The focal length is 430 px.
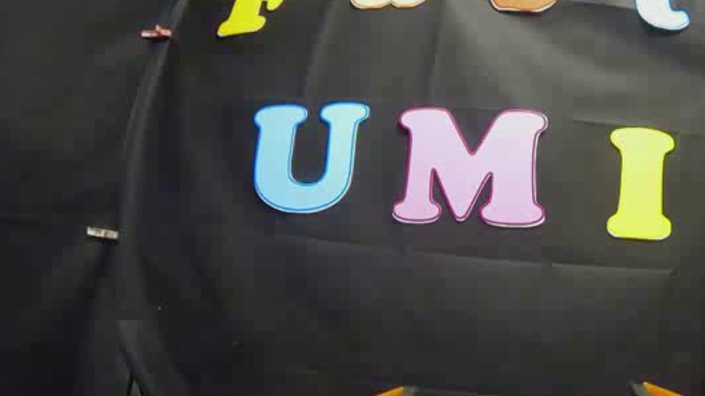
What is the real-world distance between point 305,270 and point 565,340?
71.6 cm

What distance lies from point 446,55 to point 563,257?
2.221 ft

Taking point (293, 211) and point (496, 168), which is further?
point (293, 211)

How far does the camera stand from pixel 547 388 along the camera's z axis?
0.931 metres

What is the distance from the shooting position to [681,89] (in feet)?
2.781

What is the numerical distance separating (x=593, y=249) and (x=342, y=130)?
2.417 ft

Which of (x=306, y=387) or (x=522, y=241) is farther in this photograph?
(x=306, y=387)

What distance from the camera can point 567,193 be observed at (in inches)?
36.88

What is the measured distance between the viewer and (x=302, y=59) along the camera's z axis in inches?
47.26

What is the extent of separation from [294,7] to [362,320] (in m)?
1.069

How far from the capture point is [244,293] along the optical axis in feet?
4.020

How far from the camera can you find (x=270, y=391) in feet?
3.988

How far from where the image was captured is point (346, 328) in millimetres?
1123

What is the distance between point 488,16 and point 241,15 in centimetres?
80.9

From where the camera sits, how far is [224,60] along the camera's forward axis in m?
1.286

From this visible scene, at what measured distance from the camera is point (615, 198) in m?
0.894

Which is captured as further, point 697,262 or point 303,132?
point 303,132

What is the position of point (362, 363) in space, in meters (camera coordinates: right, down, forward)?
(-0.007, 0.512, 1.109)

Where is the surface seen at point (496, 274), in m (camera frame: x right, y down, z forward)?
(0.343, 0.216, 0.986)

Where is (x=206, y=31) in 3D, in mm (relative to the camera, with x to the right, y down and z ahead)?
(-571, -624, 1324)

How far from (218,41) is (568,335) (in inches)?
57.21
